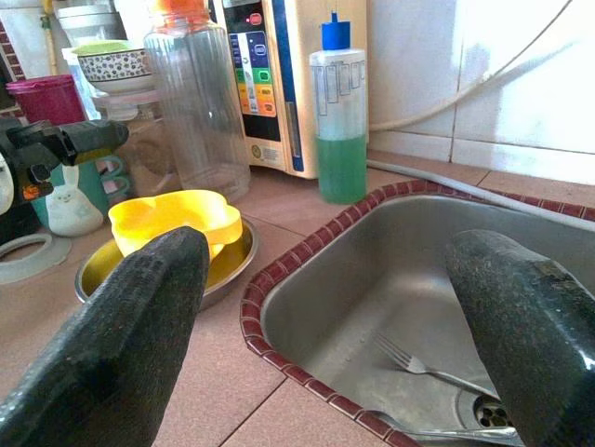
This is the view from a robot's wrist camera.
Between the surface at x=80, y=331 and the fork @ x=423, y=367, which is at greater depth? The fork @ x=423, y=367, by depth.
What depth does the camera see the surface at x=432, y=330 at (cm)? 47.7 cm or so.
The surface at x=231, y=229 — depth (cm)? 33.4 cm or so.
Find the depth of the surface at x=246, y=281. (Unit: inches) Roughly 13.9 in.
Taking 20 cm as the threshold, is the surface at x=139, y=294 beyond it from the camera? No
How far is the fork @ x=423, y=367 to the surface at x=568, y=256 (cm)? roughly 20.0 cm
